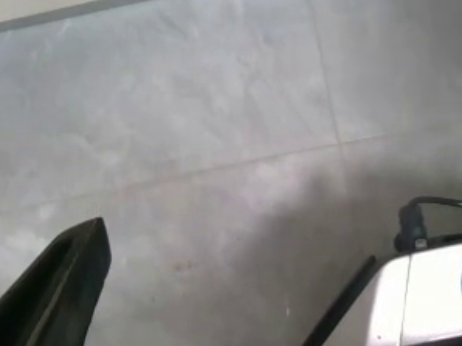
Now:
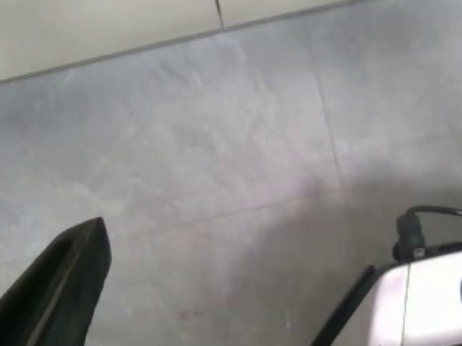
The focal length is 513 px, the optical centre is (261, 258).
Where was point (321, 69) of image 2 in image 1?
[320, 22]
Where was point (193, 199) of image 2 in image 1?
[189, 152]
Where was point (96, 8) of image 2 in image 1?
out of view
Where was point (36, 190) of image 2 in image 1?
[32, 140]
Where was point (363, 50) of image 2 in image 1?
[362, 3]
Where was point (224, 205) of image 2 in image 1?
[220, 158]
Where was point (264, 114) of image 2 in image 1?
[261, 67]
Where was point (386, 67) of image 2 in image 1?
[385, 21]
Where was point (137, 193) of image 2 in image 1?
[133, 145]
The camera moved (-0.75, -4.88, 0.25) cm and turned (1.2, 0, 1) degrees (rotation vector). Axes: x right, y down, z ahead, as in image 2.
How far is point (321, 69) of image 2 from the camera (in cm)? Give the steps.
In image 1: (320, 22)
Lens distortion: small
Without the rotation = (320, 22) rotated by (-1.2, 0, -1) degrees = (315, 34)
Parallax in y = 34 − 69 = -35 px
Pixels from centre = 34 − 258 = -224 px
Depth = (focal length × move down − pixels from centre × move ahead) ÷ parallax = (513 × (-4.88) − (-224) × 0.25) ÷ (-35) = (-2503.44 − (-56)) ÷ (-35) = -2447.44 ÷ (-35) = 69.9 cm
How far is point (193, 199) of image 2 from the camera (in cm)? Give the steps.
In image 1: (189, 152)
Lens distortion: small
Without the rotation = (189, 152) rotated by (-1.2, 0, -1) degrees = (188, 164)
Parallax in y = 164 − 199 = -35 px
Pixels from centre = 164 − 258 = -94 px
Depth = (focal length × move down − pixels from centre × move ahead) ÷ parallax = (513 × (-4.88) − (-94) × 0.25) ÷ (-35) = (-2503.44 − (-23.5)) ÷ (-35) = -2479.94 ÷ (-35) = 70.9 cm
